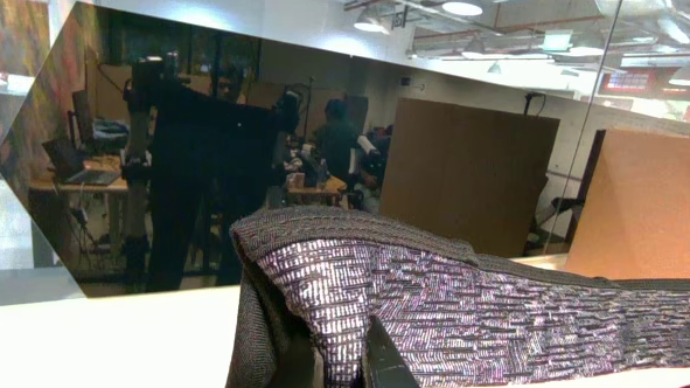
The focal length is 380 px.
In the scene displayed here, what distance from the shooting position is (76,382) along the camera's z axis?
57.9cm

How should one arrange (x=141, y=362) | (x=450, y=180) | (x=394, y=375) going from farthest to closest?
(x=450, y=180) > (x=141, y=362) > (x=394, y=375)

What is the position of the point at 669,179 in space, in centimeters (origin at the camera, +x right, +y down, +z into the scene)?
(70.0, -3.1, 81.4)

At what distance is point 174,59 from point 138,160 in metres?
0.164

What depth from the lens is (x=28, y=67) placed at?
49.2 cm

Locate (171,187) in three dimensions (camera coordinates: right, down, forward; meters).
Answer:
(-0.282, -0.010, 0.612)

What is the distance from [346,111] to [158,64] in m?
0.324

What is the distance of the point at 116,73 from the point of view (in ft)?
1.763

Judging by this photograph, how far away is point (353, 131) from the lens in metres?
0.738

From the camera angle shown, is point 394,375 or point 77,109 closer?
point 394,375

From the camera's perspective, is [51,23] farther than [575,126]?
No

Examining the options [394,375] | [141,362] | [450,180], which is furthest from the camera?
[450,180]

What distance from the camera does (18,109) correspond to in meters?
0.499

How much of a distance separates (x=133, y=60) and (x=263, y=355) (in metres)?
0.585

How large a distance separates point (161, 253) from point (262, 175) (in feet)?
0.698

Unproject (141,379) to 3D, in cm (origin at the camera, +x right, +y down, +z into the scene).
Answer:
(-33.5, 30.5, 61.1)

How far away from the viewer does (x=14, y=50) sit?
1.581 feet

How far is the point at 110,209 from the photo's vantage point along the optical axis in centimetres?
58.1

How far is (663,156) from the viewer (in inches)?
32.45

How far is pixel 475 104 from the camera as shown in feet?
2.830

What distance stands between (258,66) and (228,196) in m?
0.227

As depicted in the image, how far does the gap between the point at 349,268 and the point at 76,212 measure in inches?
24.54

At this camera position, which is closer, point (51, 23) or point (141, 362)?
point (51, 23)
